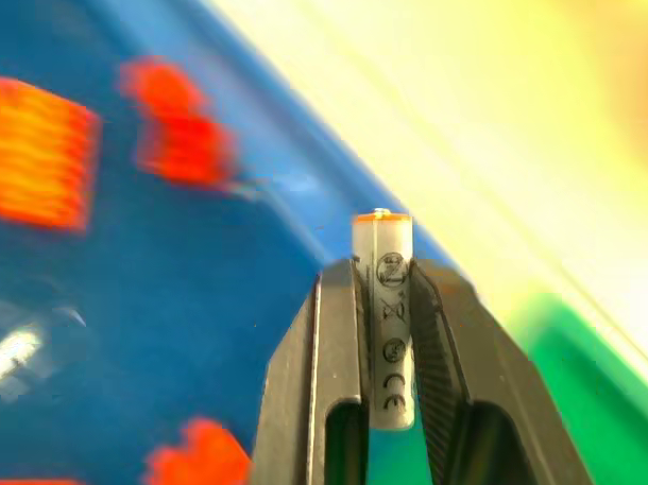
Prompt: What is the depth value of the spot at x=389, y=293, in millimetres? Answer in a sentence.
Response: The estimated depth of the spot at x=389, y=293 from the camera is 92 mm.

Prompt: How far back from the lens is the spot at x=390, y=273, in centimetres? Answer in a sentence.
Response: The camera sees the spot at x=390, y=273 at a depth of 9.1 cm.

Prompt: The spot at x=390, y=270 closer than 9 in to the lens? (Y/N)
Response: Y

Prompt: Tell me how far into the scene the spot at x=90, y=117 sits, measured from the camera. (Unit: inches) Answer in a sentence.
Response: The distance from the camera to the spot at x=90, y=117 is 6.8 in.

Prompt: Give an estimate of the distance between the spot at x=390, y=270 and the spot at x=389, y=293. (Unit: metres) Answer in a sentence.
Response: The spot at x=390, y=270 and the spot at x=389, y=293 are 0.005 m apart.

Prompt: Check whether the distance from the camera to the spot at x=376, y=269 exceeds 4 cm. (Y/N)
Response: Y

